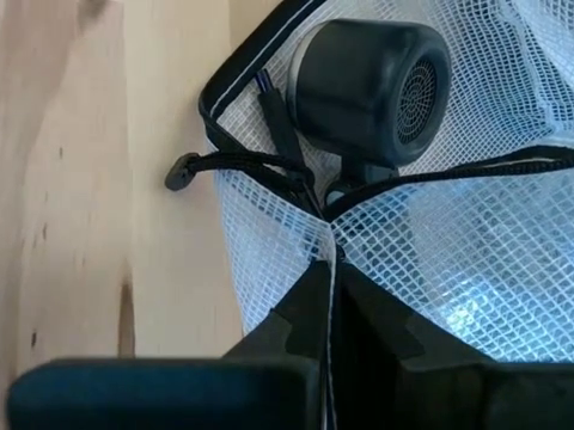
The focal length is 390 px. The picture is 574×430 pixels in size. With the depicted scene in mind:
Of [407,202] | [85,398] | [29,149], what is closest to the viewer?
[85,398]

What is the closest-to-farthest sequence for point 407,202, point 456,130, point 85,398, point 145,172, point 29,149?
point 85,398
point 29,149
point 145,172
point 407,202
point 456,130

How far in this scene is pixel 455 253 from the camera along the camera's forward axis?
0.17 metres

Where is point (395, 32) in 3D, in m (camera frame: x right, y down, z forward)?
(0.041, -0.070, 0.147)

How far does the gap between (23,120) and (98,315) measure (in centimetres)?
6.4

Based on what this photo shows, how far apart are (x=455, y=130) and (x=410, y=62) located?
78mm

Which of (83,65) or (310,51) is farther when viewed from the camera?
(310,51)

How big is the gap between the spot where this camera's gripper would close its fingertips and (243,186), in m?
0.07

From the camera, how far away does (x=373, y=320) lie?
0.231 feet

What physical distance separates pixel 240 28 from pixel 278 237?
0.307ft

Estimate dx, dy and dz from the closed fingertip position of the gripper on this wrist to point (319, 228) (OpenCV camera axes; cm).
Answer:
(-0.2, -1.4, 3.1)

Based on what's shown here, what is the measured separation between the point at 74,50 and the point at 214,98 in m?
0.05

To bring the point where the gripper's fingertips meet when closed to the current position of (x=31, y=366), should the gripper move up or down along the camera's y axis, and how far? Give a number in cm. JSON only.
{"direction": "down", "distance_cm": 2.5}

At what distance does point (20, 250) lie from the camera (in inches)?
4.47

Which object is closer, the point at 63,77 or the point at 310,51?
the point at 63,77

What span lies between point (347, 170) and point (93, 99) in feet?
0.33

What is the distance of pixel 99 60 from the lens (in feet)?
0.43

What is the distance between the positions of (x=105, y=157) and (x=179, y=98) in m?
0.04

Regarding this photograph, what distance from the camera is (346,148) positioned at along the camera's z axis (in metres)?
0.16

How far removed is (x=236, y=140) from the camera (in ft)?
0.52

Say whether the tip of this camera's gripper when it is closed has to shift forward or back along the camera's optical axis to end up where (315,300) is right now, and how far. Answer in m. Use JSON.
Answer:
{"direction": "back", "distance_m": 0.029}

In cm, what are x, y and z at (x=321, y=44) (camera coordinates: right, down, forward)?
(1.4, -6.9, 15.7)

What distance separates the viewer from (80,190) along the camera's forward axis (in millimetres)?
125

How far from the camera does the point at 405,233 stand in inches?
6.79

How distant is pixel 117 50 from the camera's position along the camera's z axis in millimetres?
135

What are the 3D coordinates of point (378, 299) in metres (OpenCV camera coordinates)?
(0.019, 0.017, 0.080)
